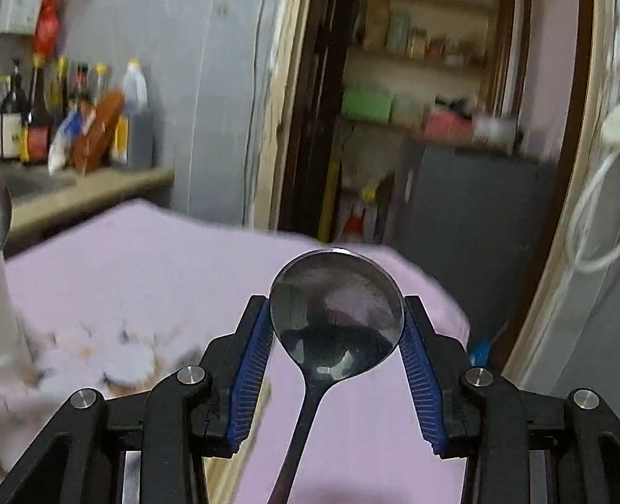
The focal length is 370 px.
<question>Which is farther from the spot the photo was taken from, the spot at pixel (x=486, y=84) or the spot at pixel (x=259, y=110)? Answer in a sentence.</question>
<answer>Of the pair the spot at pixel (x=486, y=84) and the spot at pixel (x=259, y=110), the one farther out is the spot at pixel (x=486, y=84).</answer>
<question>Depth of the spot at pixel (x=357, y=444) from the viewer, in centimeters? Answer in a sentence.</question>
<answer>The distance from the camera to the spot at pixel (x=357, y=444) comes out to 22 cm.</answer>
<question>Would you say the spot at pixel (x=524, y=125) is behind the spot at pixel (x=249, y=211), depth-wise, from the camera's view? Yes or no?</question>
<answer>Yes.</answer>
